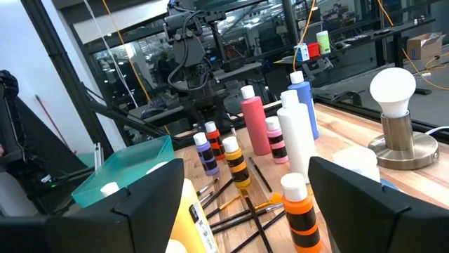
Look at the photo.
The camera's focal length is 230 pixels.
Would the orange bottle at [297, 197] need a longer hook than the orange-and-black striped bottle at [234, 155] to pull it in to the camera?
(A) yes
(B) no
B

Would pulling the orange bottle at [297, 197] to the right bring it closer to the centre of the photo?
(A) no
(B) yes
A

